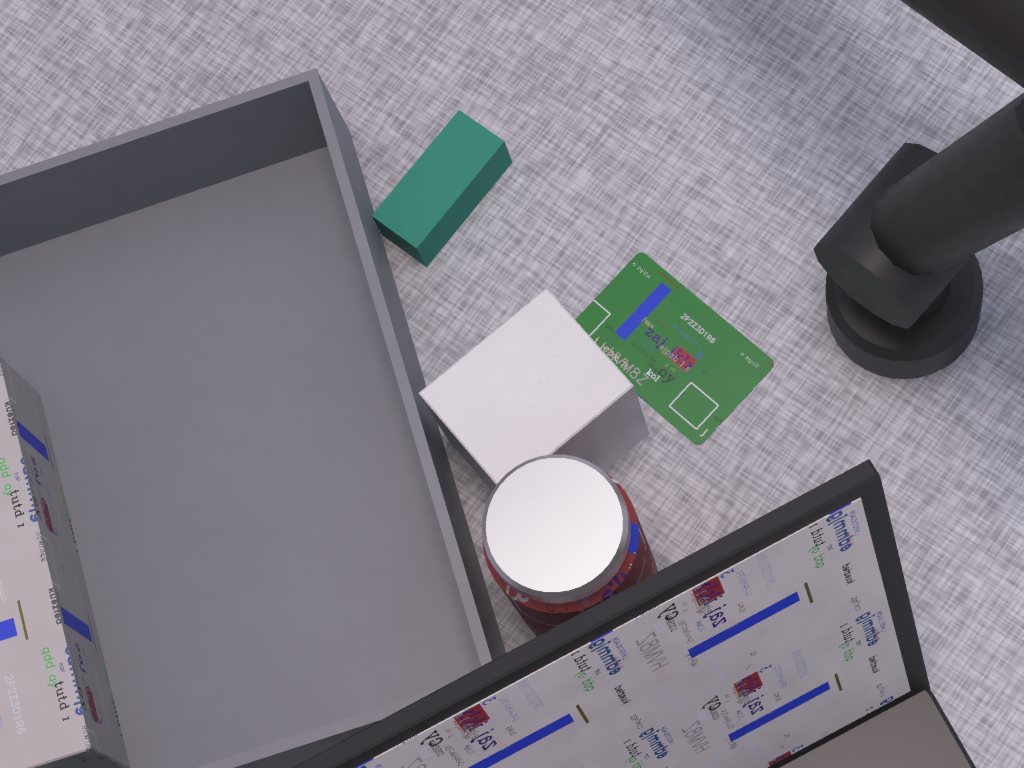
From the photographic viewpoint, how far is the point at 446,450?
109.4 cm

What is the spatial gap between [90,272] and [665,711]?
1.302 ft

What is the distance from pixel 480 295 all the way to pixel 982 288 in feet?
0.774

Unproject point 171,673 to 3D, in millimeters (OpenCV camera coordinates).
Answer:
(-157, 134, 1079)

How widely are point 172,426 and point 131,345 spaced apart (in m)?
0.047

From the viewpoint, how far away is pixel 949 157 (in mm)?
855

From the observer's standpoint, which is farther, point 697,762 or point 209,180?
point 209,180

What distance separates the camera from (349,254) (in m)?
1.127

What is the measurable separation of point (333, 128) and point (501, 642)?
246mm

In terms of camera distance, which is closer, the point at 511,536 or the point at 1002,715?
the point at 511,536

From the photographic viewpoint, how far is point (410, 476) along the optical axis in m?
1.090

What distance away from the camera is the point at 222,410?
3.653 feet

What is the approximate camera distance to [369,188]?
113.9 centimetres

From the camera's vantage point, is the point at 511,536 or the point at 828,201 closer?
the point at 511,536

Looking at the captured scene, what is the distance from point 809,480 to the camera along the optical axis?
1.065m

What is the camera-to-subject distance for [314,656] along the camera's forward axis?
107.2 centimetres

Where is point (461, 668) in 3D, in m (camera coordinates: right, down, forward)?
(-0.023, 0.129, 1.060)
